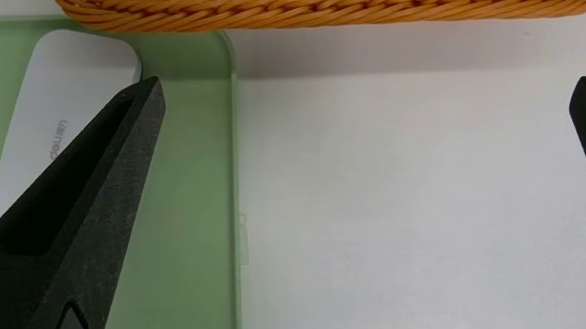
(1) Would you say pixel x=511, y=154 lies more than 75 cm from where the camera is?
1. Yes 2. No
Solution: 2
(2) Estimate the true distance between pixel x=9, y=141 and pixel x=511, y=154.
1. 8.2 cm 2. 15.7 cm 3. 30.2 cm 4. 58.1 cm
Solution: 3
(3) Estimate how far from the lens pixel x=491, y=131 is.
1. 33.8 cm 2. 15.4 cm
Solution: 1
